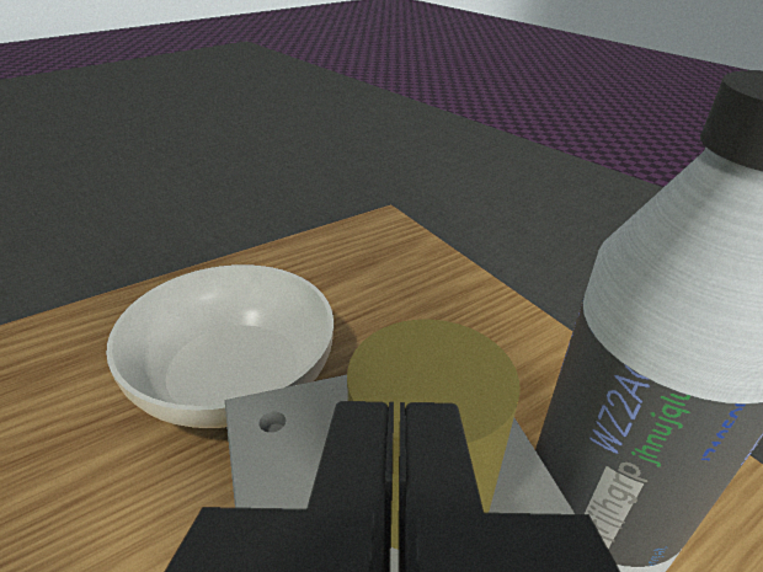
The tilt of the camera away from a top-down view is 53 deg.
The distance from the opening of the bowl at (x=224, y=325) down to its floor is 2.6 cm.
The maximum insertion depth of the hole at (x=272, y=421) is 0.6 cm.
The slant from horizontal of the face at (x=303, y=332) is 40 deg.
